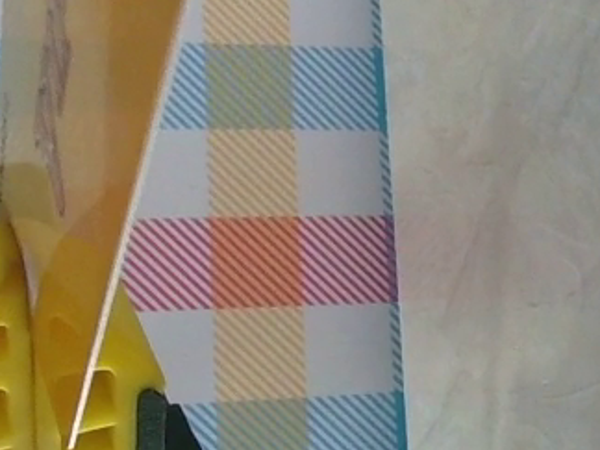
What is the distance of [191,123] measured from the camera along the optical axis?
2.356 ft

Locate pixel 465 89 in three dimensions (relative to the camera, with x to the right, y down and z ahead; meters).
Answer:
(0.116, -0.094, 0.517)

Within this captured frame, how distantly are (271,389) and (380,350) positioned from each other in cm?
11.5

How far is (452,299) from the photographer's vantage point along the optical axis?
54.0 cm

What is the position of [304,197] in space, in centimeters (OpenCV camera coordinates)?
(0.4, -2.7, 72.8)

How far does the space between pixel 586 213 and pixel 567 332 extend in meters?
0.07

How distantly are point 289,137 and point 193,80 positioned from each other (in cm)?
11.1

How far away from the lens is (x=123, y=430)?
138 millimetres

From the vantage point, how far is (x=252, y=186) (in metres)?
0.72

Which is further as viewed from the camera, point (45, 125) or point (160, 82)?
point (45, 125)

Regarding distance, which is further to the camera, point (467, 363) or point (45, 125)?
point (467, 363)

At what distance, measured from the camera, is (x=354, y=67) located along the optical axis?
763mm

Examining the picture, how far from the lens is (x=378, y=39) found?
2.541 feet

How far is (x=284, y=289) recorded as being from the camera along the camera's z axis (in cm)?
70.8

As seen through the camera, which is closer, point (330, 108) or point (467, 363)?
point (467, 363)

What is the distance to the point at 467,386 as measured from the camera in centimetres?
51.6

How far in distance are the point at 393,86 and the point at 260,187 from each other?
162mm

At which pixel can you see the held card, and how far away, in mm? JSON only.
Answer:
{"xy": [97, 54], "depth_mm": 75}
